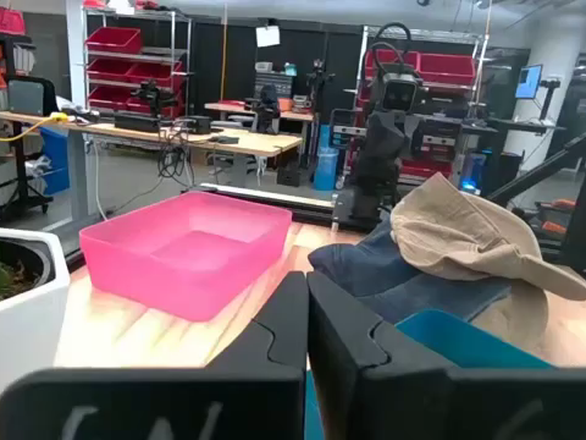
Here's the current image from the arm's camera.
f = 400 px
**Question:** Which lies at a shorter distance from the camera: point (498, 153) or point (97, 315)?
**Answer:** Point (97, 315)

**Question:** If I'm looking through this camera, how far away is point (525, 99)? Answer in cm. Round it.
**Answer:** Roughly 423 cm

**Question:** As seen in the photo, which lies farther from the camera: point (557, 75) or point (148, 111)?
**Answer:** Point (557, 75)

**Question:** how far apart point (525, 99) and point (198, 273)
Answer in cm. Round it.
**Answer:** Roughly 476 cm

**Question:** Could you estimate how far point (198, 273) is from the camera? Answer in cm. Round it.
**Answer:** Roughly 40 cm

**Question:** How far off is point (159, 62) from whoever took this picture? Answer in cm. Round it.
**Answer:** Roughly 505 cm

**Question:** Between point (97, 315) and point (498, 153), how far is it? Answer in cm. Round it.
**Answer:** Roughly 441 cm

